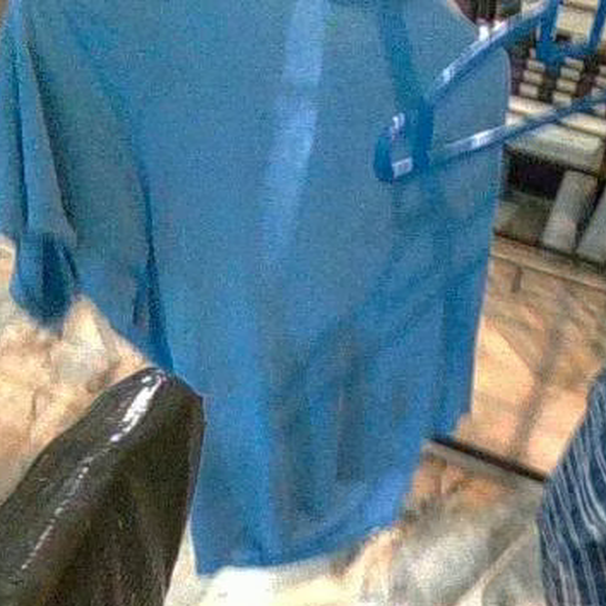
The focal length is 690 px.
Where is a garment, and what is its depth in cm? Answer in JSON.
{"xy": [180, 146], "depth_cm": 45.3}
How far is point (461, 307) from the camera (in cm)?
66.4
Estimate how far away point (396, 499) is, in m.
0.82
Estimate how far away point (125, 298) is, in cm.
49.2
